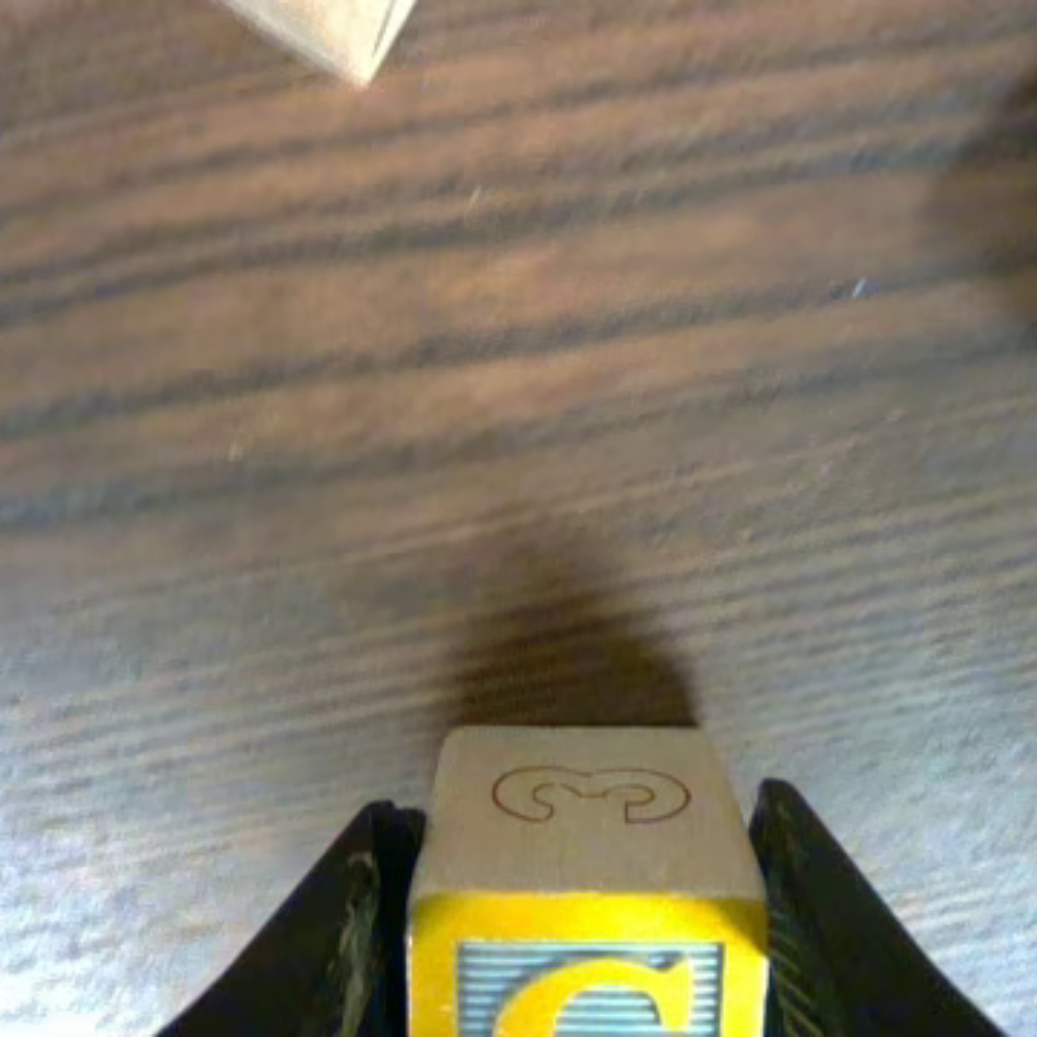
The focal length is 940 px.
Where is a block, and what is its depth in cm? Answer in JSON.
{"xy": [586, 891], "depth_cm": 7.4}
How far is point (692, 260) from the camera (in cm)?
9.3
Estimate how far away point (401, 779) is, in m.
0.106
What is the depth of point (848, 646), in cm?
10.3
